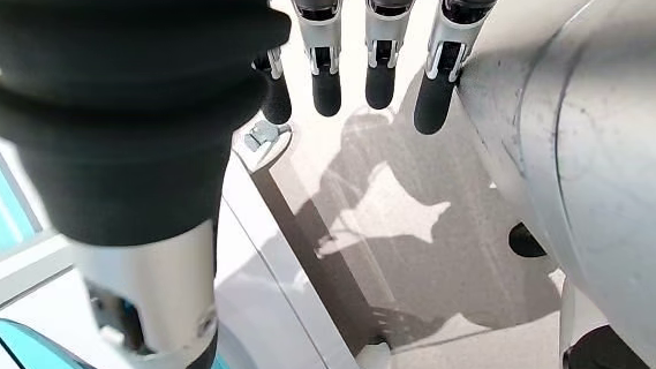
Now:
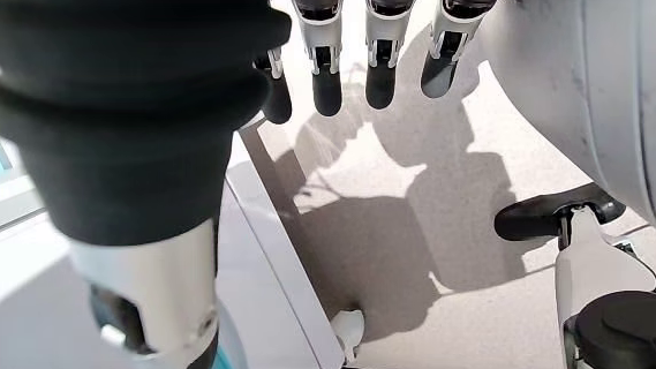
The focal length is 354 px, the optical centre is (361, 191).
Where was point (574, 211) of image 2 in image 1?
hidden
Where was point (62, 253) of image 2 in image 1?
hidden
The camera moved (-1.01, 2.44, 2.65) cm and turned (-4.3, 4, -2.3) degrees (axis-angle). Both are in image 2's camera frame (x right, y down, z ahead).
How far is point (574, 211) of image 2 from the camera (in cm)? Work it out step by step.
Same point in image 1: hidden, so can't triangulate
Depth by eye ≈ 56.5 cm
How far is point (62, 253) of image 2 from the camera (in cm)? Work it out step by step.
Same point in image 1: hidden, so can't triangulate
Depth by eye ≈ 36.7 cm
